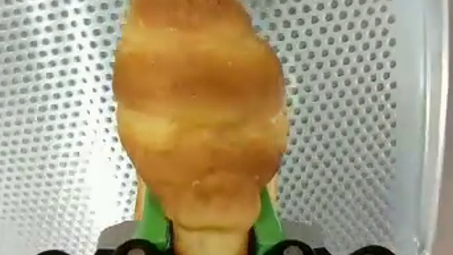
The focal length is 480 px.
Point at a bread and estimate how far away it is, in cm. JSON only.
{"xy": [198, 87], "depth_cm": 11.0}
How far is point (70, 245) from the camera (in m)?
0.333
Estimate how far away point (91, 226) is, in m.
0.324
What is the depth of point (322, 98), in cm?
28.3
